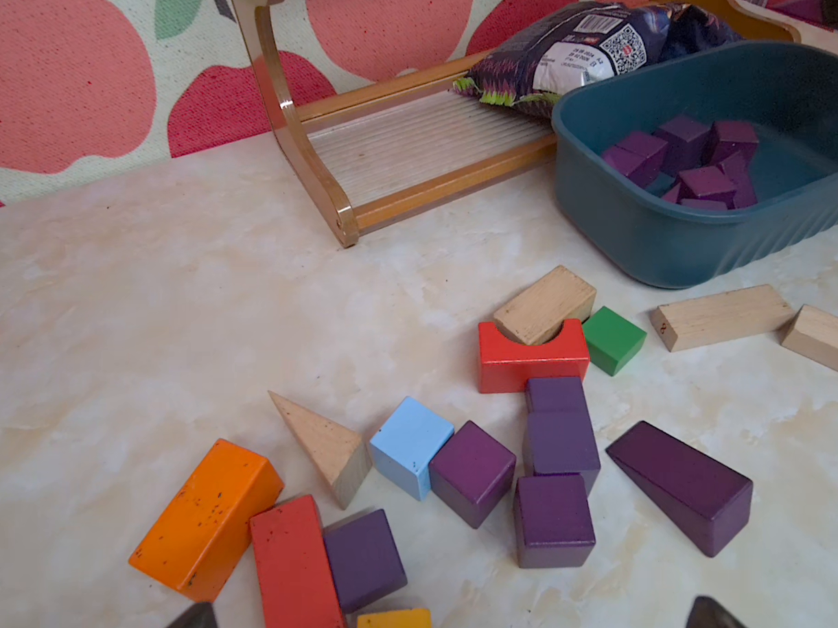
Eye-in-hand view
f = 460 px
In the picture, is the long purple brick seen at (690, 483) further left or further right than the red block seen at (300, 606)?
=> right
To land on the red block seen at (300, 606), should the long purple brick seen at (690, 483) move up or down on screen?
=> down
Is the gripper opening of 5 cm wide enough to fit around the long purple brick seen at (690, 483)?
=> yep
